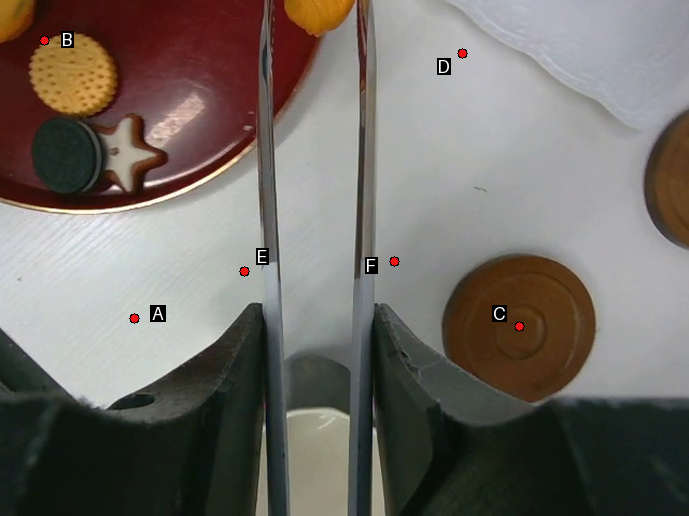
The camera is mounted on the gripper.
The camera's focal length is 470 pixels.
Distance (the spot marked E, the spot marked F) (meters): 0.10
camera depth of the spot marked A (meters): 0.31
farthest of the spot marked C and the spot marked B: spot marked C
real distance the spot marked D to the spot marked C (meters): 0.19
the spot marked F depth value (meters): 0.32
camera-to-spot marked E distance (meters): 0.31
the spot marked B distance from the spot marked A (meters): 0.18
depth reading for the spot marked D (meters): 0.31
